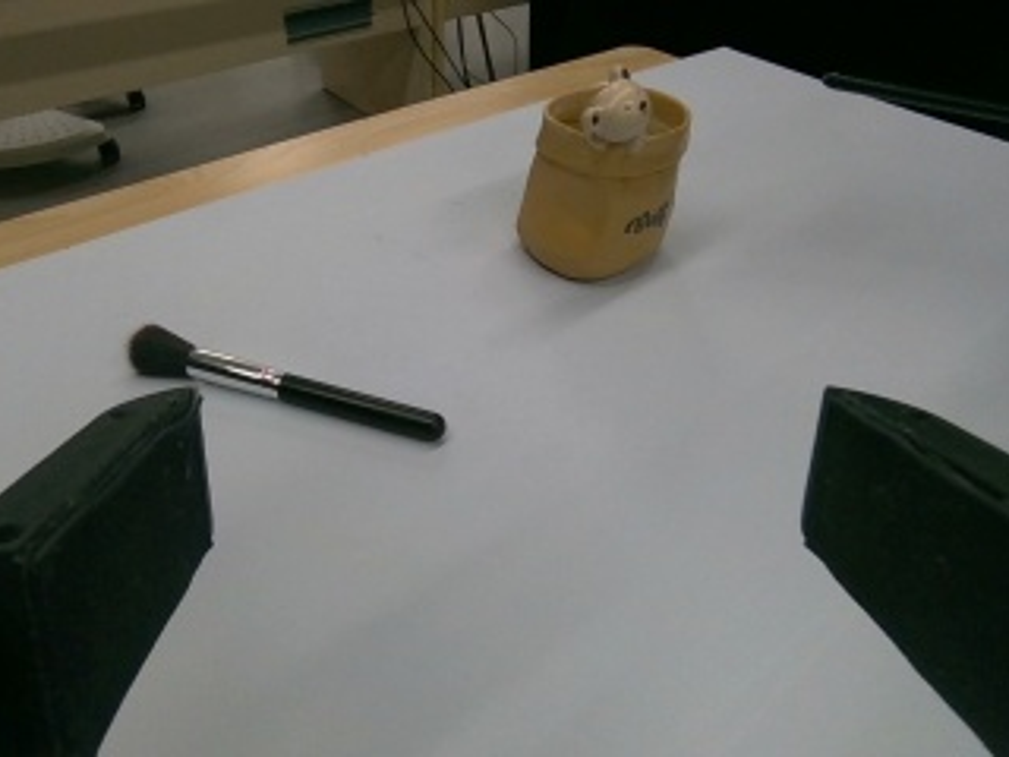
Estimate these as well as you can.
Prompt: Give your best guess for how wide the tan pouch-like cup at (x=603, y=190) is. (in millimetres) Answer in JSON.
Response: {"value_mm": 74}

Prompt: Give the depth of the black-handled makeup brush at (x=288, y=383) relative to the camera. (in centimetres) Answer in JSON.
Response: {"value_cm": 30}

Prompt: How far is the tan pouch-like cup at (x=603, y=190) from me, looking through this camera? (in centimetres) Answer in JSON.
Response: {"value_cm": 33}

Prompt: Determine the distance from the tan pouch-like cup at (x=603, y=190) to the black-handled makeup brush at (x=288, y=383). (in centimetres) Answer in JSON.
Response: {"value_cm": 18}

